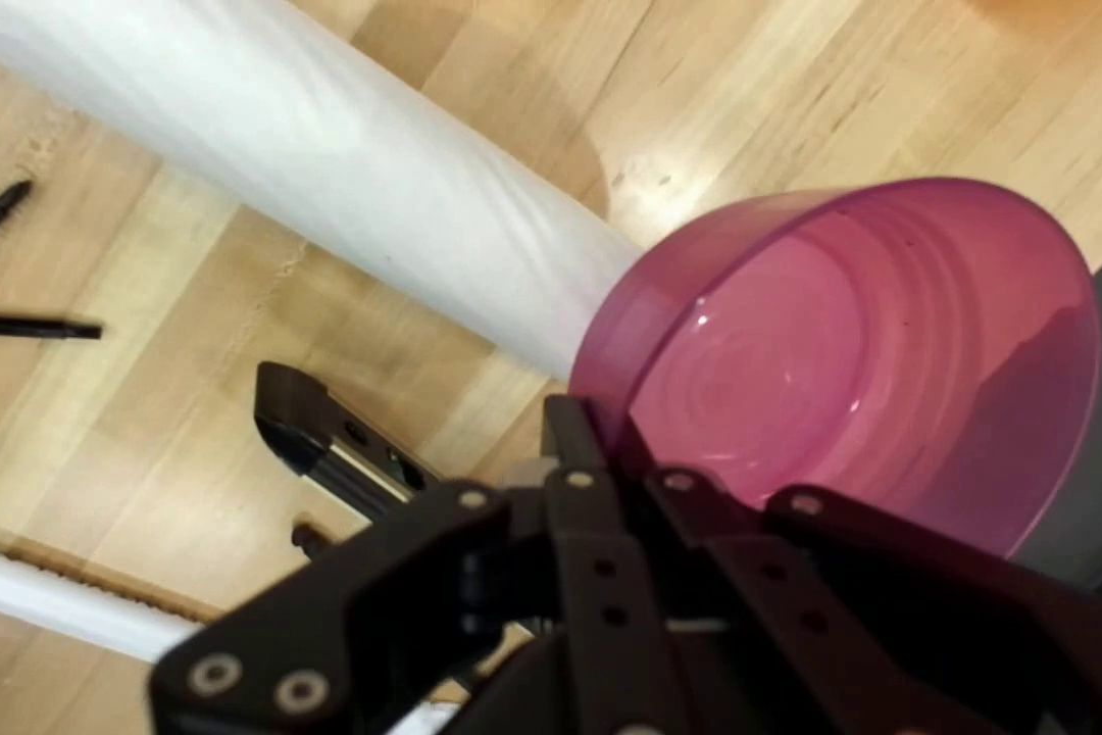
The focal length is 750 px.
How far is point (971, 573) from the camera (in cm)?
10.3
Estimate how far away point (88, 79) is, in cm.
18.2
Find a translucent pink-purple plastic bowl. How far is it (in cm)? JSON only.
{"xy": [845, 340], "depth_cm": 19.8}
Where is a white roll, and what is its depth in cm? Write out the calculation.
Position in the image: (223, 80)
Edge pixels: (252, 205), (344, 42)
Size in the image = sqrt((344 - 252)^2 + (205 - 42)^2) = 187 px
Actual size ≈ 5.0 cm
Distance = focal length * actual size / size in the image = 750 * 5.0 / 187 = 20.1 cm
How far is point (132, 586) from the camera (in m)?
0.303
